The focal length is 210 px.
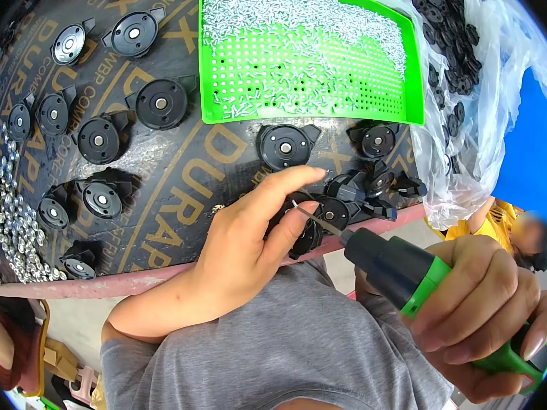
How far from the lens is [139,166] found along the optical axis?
0.16m

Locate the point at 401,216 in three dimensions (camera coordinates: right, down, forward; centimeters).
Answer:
(19.8, 1.7, 28.2)

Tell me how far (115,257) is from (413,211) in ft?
1.35

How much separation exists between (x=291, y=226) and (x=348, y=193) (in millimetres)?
97

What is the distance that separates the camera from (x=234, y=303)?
156 millimetres

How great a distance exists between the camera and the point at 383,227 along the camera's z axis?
269mm

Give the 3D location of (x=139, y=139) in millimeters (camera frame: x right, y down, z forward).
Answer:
(-119, -59, 153)

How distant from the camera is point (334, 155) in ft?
0.71

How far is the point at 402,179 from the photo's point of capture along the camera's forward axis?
251 millimetres

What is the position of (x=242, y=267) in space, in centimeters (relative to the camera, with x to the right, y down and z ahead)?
(-2.2, 4.4, 14.2)

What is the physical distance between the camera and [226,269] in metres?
0.14

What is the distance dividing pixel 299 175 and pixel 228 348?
0.16 meters

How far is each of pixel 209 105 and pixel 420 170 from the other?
296 millimetres

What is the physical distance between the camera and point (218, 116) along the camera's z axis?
0.16 m

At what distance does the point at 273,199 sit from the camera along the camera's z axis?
13.7 cm

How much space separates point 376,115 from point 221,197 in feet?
0.63

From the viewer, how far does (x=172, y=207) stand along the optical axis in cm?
18.4
